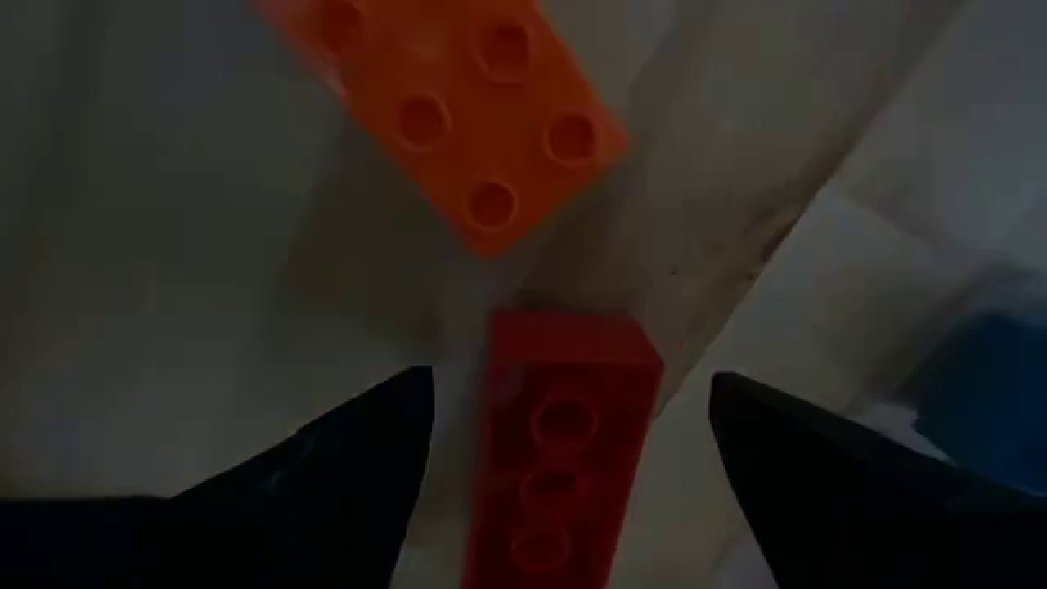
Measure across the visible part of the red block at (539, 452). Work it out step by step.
Actual size ≈ 3.0 cm
Edges: (481, 446), (636, 463)
Size in the image = √((636 - 481)² + (463 - 446)²) = 156 px
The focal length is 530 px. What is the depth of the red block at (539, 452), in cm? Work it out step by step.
Distance from the camera = focal length · actual size / size in the image = 530 · 3.0 / 156 = 10.2 cm
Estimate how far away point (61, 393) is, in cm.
11.2
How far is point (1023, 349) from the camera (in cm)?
11.2
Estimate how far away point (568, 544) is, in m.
0.108
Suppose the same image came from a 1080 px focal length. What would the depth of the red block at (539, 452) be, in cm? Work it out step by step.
Distance from the camera = focal length · actual size / size in the image = 1080 · 3.0 / 156 = 20.8 cm
